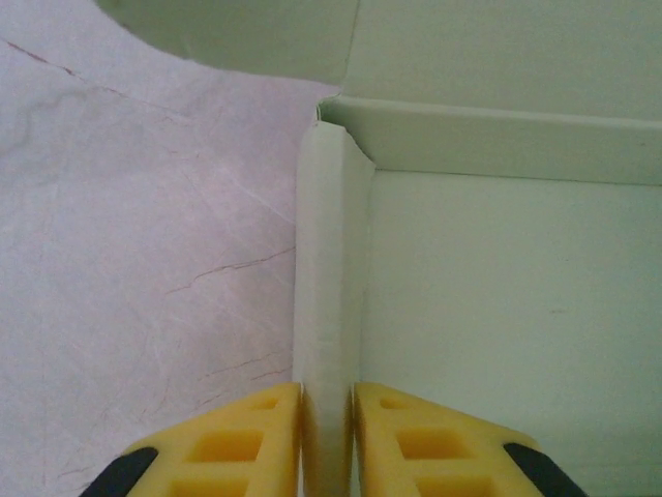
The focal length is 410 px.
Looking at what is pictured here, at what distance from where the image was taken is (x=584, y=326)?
125 millimetres

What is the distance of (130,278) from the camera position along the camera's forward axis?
110mm

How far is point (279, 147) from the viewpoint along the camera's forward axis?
114 mm

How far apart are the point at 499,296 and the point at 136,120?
0.378 feet

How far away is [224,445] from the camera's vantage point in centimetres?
7.1

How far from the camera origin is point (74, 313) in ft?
0.355

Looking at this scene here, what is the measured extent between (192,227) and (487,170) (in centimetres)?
8.5

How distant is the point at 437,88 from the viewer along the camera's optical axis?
0.085m

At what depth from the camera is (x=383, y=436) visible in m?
0.065

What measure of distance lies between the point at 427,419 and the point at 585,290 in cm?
8.5

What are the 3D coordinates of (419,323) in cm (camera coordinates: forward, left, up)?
(11.9, -2.8, -2.2)

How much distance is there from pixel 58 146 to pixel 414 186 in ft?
0.323

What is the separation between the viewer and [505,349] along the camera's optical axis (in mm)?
122

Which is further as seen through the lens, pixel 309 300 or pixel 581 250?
pixel 581 250

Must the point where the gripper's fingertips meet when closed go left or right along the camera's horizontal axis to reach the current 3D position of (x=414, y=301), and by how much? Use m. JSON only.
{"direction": "right", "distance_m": 0.025}

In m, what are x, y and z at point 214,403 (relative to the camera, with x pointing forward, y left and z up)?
(0.113, 0.031, -0.043)

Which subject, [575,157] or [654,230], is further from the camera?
[654,230]

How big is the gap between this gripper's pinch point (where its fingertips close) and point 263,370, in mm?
28

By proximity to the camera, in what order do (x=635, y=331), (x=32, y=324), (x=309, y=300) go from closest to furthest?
1. (x=309, y=300)
2. (x=32, y=324)
3. (x=635, y=331)

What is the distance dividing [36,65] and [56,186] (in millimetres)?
32

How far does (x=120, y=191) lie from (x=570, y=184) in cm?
13.2

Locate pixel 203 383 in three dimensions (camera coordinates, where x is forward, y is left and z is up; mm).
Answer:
(112, 34, -37)

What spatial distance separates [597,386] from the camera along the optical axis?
0.412 ft

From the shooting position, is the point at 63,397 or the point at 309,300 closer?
the point at 309,300

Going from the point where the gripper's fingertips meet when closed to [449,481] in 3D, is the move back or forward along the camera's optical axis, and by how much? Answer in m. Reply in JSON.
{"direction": "back", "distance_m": 0.035}

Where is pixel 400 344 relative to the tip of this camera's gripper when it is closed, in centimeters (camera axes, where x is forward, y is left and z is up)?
(2.5, -2.1, 0.8)

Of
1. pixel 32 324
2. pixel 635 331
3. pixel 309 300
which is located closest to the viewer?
pixel 309 300
